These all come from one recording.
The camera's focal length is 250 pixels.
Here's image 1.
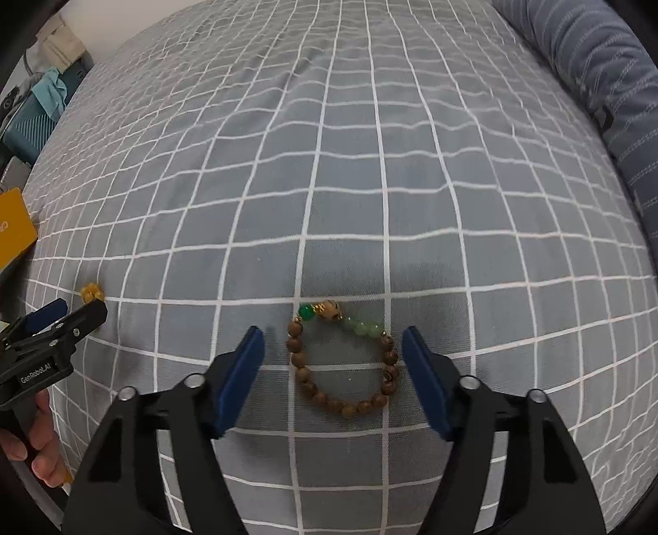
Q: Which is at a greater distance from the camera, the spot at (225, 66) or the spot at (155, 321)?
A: The spot at (225, 66).
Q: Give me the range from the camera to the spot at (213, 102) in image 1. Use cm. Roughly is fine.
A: 22cm.
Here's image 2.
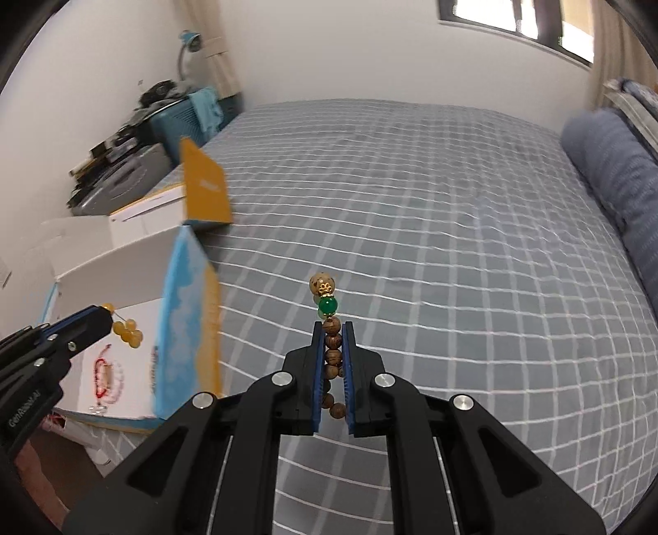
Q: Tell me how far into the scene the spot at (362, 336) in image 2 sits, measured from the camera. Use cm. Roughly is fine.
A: 28cm.
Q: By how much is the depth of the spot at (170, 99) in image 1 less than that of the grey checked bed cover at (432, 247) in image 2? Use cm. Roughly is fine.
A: 14cm.
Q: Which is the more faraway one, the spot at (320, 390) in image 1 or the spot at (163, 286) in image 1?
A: The spot at (163, 286) in image 1.
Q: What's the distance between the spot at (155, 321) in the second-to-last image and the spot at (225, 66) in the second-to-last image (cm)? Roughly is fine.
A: 34cm.
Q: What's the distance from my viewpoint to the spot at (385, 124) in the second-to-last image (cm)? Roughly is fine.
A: 19cm.
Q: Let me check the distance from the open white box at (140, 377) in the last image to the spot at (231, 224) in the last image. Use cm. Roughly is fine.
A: 34cm.
